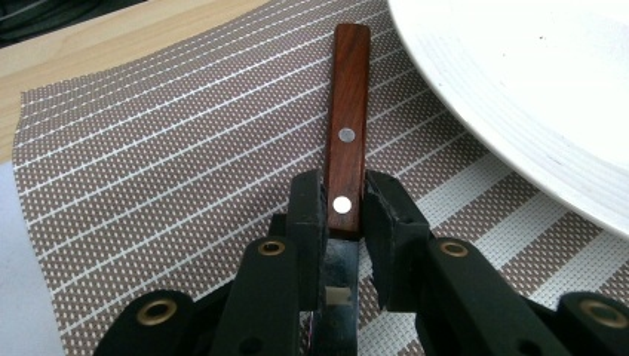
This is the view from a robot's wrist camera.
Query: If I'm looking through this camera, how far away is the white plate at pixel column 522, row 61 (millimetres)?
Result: around 139 millimetres
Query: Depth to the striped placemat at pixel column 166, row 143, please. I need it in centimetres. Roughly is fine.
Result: around 12 centimetres
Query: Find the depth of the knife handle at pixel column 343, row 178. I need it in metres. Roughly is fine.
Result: around 0.10 metres
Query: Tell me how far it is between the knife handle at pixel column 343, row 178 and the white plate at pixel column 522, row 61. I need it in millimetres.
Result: around 105 millimetres
